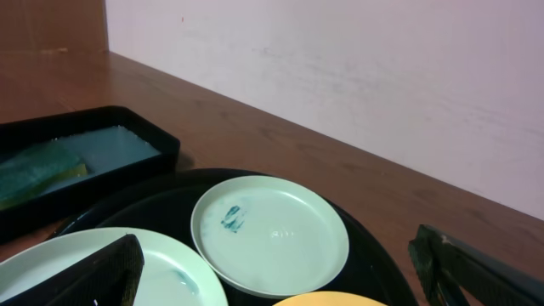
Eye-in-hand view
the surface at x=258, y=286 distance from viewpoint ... 274 millimeters.
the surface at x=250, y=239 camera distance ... 324 millimeters.
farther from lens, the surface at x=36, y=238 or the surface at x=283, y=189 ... The surface at x=283, y=189.
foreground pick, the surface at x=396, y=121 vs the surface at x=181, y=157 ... The surface at x=181, y=157.
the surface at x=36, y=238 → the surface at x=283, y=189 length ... 289 millimeters.
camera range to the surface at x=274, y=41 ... 630 millimeters.
